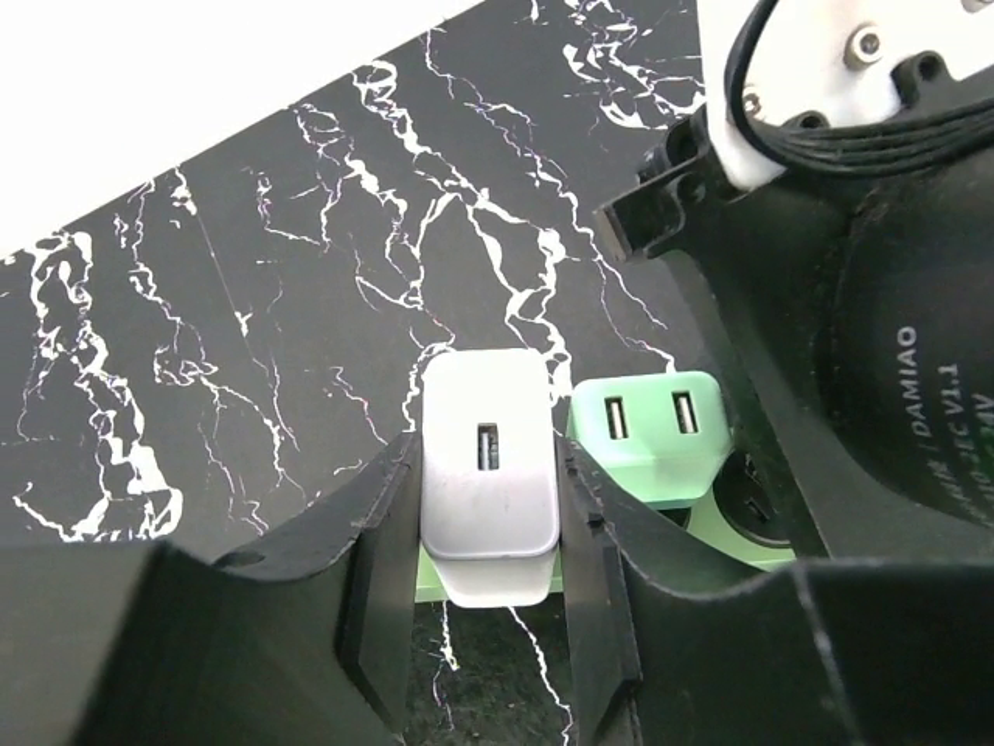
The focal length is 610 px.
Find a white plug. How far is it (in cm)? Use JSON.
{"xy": [488, 435], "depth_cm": 13.9}
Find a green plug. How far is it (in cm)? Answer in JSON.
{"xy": [654, 431], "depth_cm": 16.2}
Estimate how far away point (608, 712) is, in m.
0.078
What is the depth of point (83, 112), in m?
0.387
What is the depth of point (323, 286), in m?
0.308
